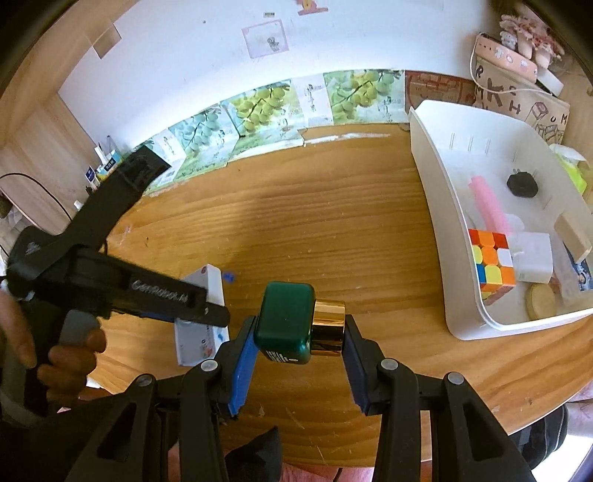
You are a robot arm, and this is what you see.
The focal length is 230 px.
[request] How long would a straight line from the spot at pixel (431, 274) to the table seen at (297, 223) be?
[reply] 0.184 metres
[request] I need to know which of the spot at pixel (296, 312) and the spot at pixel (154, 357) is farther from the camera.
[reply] The spot at pixel (154, 357)
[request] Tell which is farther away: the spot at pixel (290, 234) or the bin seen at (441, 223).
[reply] The spot at pixel (290, 234)
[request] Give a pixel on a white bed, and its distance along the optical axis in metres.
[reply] No white bed in this image
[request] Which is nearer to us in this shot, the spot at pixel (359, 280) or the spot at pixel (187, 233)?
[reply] The spot at pixel (359, 280)
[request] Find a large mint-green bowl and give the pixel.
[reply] Large mint-green bowl not visible
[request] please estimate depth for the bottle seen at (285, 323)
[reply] 0.108 metres
